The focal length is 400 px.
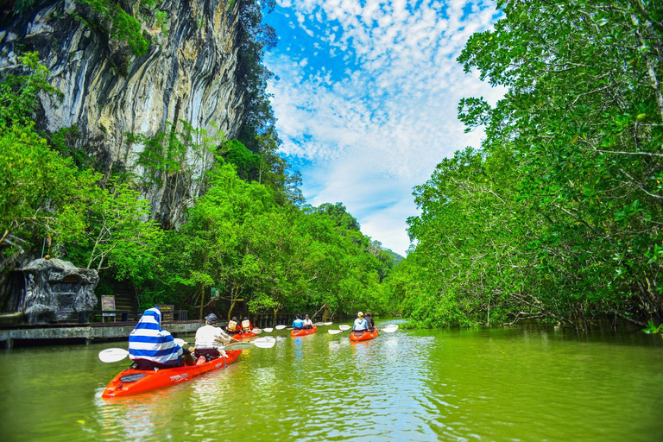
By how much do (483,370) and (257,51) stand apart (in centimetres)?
4386

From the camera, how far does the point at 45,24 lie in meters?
20.6

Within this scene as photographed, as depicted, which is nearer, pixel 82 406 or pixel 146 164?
pixel 82 406

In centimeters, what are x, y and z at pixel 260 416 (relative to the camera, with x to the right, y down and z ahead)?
(-96, 263, 541)

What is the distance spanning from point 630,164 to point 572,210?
2274 mm

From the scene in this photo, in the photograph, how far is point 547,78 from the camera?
8.38m

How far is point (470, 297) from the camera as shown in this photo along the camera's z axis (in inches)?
819

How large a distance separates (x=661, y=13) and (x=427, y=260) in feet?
60.5

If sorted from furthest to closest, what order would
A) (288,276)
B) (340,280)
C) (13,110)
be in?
(340,280) → (288,276) → (13,110)

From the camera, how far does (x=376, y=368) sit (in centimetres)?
953

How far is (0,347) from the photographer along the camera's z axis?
13750mm

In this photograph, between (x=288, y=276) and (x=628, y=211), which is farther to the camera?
(x=288, y=276)

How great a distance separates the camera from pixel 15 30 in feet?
65.5

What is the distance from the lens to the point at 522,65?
8695mm

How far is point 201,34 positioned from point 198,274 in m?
20.9

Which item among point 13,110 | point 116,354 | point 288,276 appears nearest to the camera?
point 116,354

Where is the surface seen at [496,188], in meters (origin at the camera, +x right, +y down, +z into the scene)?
(6.73, -1.32, 16.34)

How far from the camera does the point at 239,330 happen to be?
17578 millimetres

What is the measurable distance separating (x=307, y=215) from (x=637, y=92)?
37.1 m

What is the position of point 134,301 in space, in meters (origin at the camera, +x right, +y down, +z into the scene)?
(-12.11, 4.95, 24.64)

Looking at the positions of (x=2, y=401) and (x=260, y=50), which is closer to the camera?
(x=2, y=401)

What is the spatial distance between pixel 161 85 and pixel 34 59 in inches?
394

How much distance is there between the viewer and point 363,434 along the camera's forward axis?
459cm
